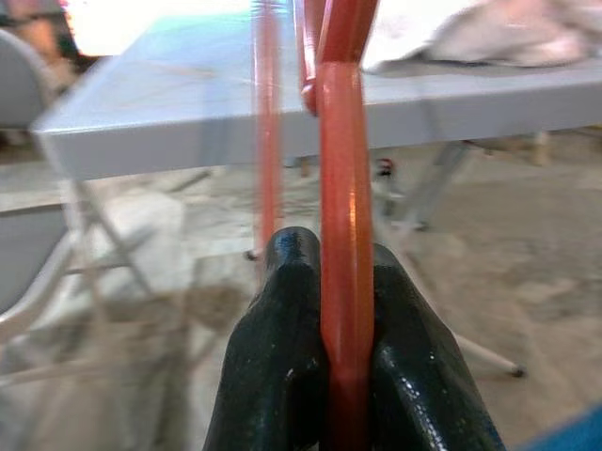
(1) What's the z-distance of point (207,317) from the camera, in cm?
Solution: around 104.4 cm
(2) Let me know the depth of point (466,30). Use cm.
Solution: around 31.7 cm
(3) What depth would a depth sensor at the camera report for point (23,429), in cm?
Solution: around 83.3 cm
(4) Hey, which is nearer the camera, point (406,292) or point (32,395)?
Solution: point (406,292)
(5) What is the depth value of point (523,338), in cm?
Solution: around 95.0 cm
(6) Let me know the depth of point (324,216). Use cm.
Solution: around 6.1 cm
